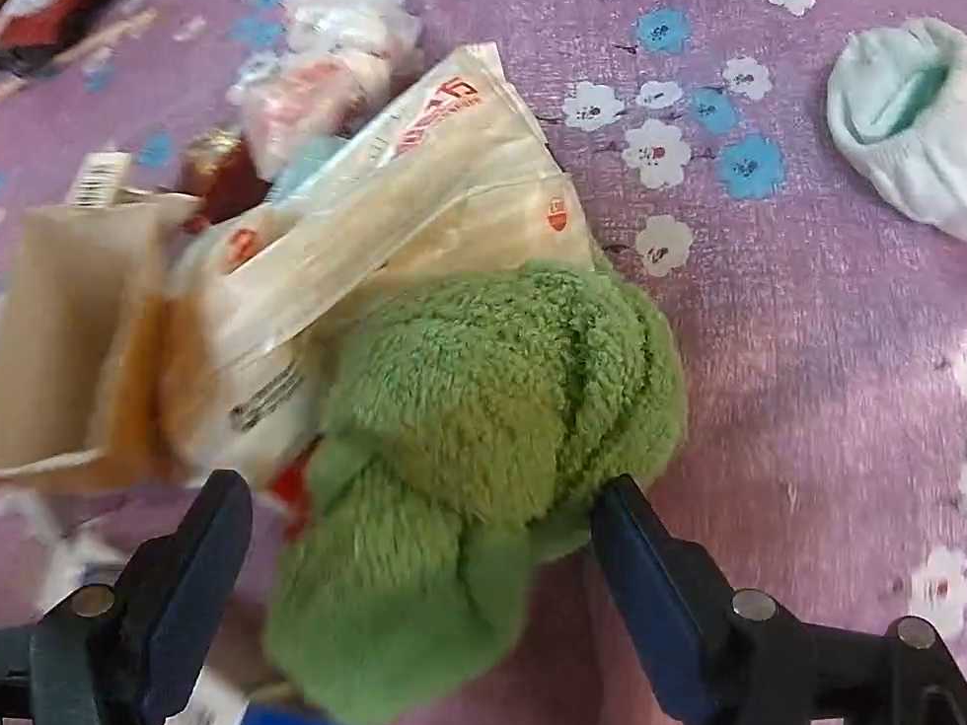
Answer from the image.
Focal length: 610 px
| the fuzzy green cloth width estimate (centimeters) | 6 |
